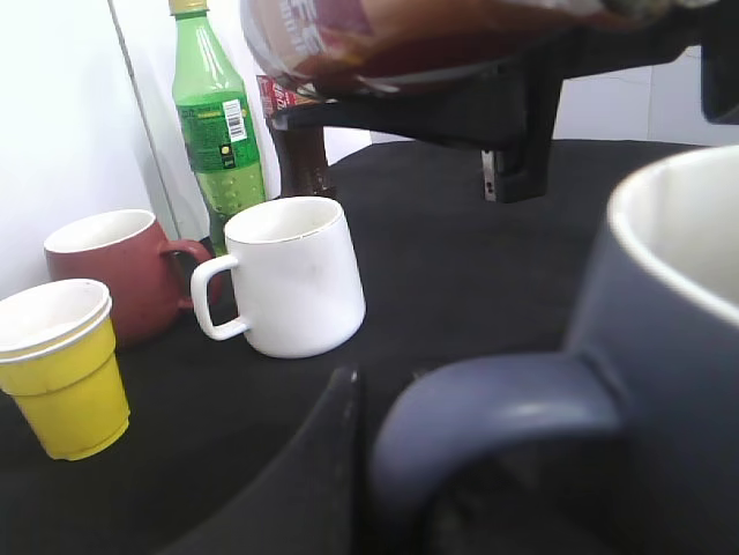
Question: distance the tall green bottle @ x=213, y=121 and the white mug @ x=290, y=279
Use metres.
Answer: I'd say 0.191 metres.

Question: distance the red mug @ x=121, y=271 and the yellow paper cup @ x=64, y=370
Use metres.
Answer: I'd say 0.117 metres.

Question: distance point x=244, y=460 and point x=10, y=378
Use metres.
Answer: I'd say 0.124 metres.

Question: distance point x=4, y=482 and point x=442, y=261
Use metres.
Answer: I'd say 0.333 metres.

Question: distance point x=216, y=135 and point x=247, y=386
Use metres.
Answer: I'd say 0.229 metres.

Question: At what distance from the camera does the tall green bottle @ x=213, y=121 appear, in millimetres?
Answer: Around 478 millimetres.

